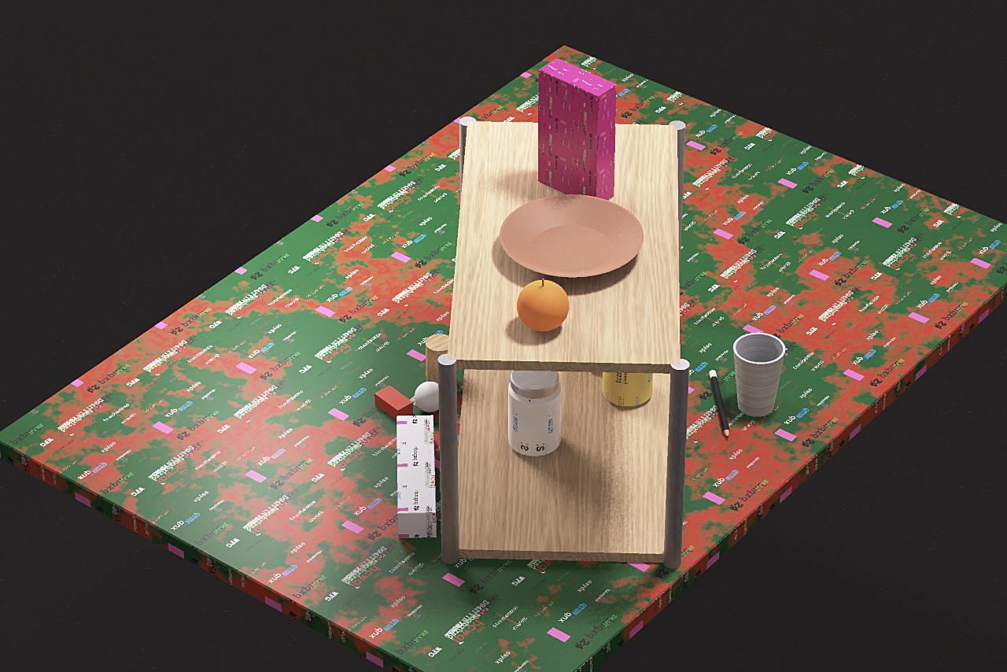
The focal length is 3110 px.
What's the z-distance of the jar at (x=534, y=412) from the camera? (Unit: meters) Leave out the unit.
3.90
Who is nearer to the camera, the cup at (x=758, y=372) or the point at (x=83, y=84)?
cup at (x=758, y=372)
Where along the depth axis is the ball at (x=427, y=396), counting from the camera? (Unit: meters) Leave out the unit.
4.02
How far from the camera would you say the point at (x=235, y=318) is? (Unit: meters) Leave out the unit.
4.21
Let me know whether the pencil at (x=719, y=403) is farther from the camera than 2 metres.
Yes
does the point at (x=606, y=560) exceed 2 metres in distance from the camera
Yes
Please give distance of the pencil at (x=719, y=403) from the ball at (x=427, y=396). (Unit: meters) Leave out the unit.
0.38
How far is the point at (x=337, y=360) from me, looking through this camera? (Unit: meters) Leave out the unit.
4.13
